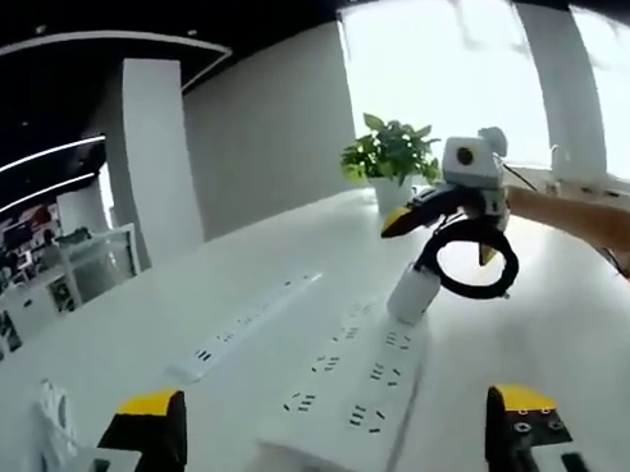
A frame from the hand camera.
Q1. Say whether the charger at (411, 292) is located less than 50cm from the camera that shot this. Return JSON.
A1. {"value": true}

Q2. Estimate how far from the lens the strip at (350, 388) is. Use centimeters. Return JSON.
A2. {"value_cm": 17.0}

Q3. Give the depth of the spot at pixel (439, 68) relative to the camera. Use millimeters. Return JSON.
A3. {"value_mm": 1789}

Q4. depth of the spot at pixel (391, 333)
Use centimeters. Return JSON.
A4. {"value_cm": 22.7}

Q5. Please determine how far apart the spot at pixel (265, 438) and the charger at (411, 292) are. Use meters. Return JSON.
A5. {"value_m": 0.175}

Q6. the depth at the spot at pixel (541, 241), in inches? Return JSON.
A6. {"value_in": 17.8}

